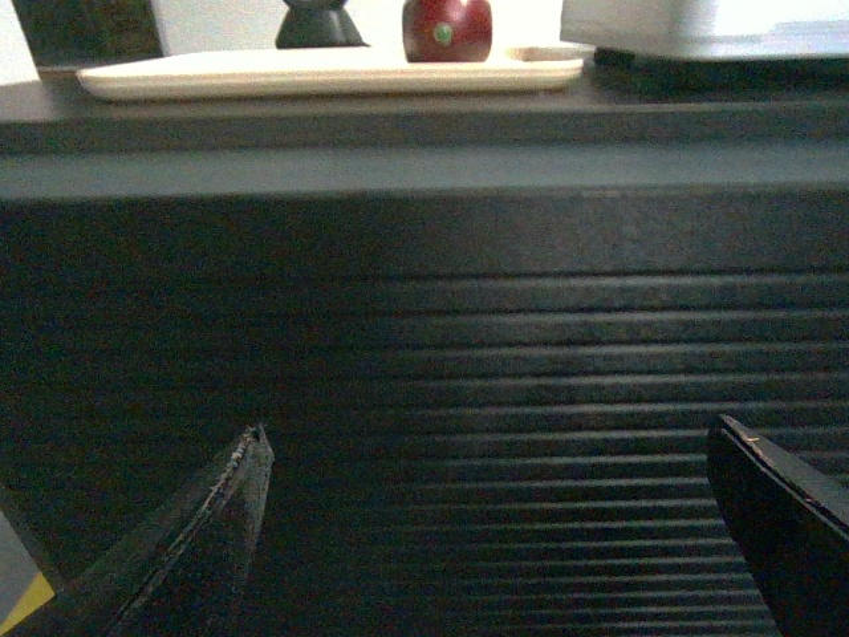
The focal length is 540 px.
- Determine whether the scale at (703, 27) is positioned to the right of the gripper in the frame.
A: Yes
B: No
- A: Yes
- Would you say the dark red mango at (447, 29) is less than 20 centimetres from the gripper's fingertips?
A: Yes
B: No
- B: No
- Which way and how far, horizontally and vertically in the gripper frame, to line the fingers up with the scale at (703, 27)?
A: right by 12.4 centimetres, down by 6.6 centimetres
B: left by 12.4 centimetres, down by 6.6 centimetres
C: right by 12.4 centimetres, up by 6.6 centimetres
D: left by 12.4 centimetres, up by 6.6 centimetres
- C: right by 12.4 centimetres, up by 6.6 centimetres
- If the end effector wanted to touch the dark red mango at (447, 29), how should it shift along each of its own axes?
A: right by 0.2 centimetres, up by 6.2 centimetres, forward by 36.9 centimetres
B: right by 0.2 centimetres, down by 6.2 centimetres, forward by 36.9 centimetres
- A: right by 0.2 centimetres, up by 6.2 centimetres, forward by 36.9 centimetres
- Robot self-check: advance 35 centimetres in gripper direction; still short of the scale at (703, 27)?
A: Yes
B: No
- B: No
